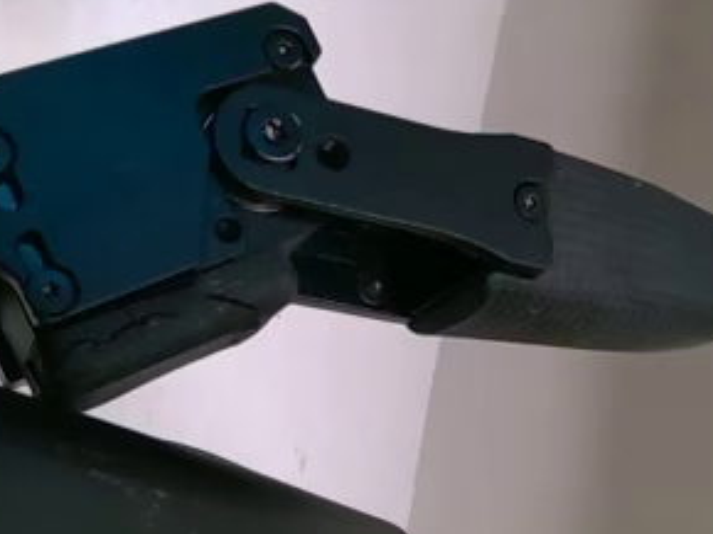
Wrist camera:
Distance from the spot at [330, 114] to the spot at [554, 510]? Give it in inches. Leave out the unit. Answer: 29.1
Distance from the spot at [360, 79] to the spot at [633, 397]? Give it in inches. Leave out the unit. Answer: 15.3
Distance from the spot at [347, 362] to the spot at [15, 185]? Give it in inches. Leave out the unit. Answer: 20.5
